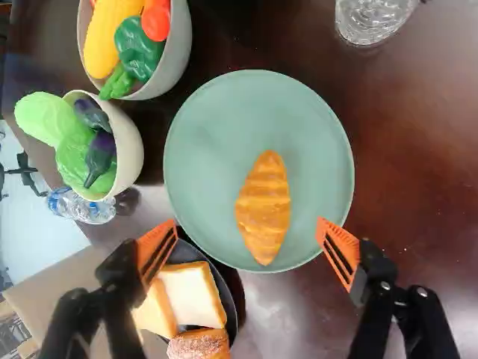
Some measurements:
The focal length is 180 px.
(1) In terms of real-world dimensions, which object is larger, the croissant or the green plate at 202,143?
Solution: the green plate
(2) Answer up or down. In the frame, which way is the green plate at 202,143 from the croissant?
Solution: up
